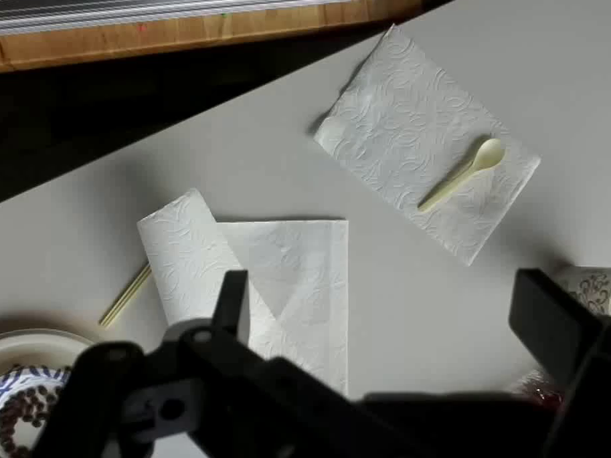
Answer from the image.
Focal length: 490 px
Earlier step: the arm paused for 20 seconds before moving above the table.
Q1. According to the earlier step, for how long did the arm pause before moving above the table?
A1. The arm paused for 20 seconds.

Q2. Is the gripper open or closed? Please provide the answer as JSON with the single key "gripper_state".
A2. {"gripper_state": "open"}

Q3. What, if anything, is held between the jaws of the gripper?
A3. Nothing is held.

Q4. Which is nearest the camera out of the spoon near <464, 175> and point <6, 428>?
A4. point <6, 428>

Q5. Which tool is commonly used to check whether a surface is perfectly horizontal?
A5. A spirit level.

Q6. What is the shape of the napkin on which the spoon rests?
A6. The napkin beneath the spoon is rectangular.

